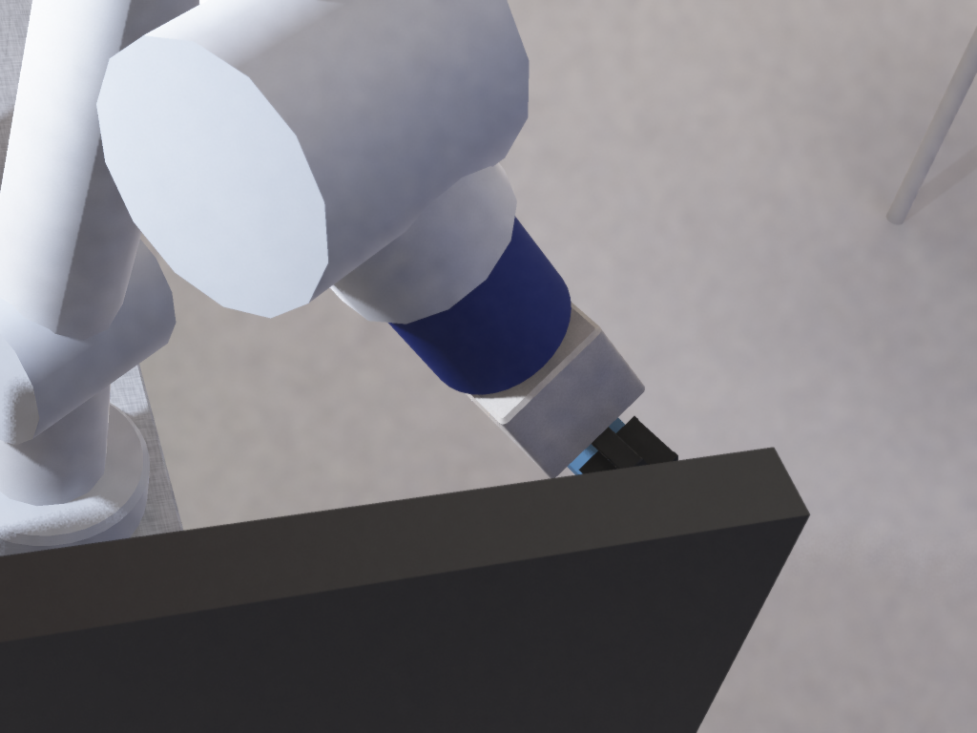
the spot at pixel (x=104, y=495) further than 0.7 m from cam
Yep.
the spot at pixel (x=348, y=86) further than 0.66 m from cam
Nope.
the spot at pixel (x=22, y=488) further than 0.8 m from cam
Yep.
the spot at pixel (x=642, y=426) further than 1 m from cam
Nope.
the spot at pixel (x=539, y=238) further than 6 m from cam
Nope.
